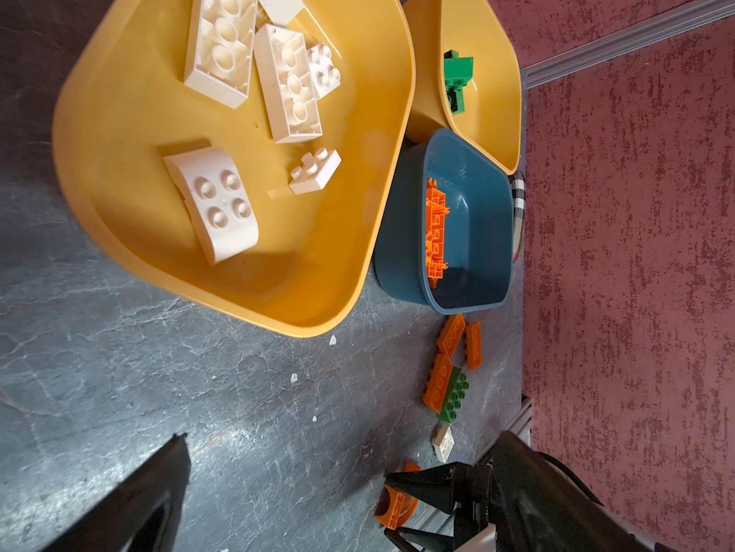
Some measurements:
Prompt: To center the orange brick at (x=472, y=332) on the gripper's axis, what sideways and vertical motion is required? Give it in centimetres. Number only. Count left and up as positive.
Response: -20.0, -20.0

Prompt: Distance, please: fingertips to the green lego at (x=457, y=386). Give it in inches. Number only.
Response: 14.7

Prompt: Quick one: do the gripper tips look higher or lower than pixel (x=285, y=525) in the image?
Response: higher

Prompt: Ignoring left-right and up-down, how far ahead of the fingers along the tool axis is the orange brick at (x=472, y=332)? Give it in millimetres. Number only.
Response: 321

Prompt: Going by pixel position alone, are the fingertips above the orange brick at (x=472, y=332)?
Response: no

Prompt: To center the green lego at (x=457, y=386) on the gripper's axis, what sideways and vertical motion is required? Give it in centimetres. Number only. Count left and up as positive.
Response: -15.7, -23.0

